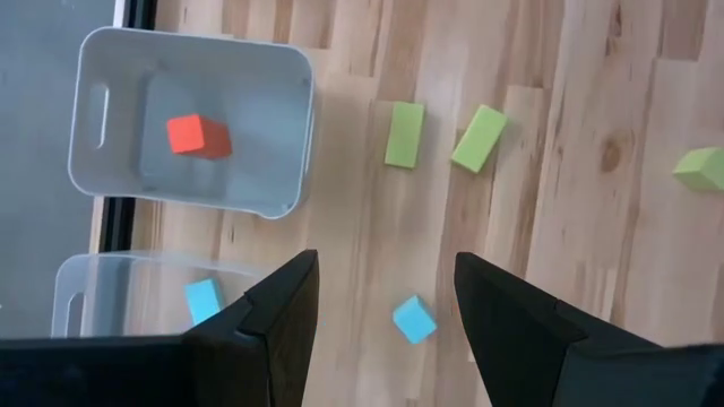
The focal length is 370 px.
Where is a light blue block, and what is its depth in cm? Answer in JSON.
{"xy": [205, 301], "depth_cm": 35.4}
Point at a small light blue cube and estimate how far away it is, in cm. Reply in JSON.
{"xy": [413, 320], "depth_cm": 33.6}
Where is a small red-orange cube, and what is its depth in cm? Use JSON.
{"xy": [199, 140], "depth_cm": 30.7}
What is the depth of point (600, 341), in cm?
5.9
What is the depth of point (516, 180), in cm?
35.5
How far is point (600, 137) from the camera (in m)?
0.350
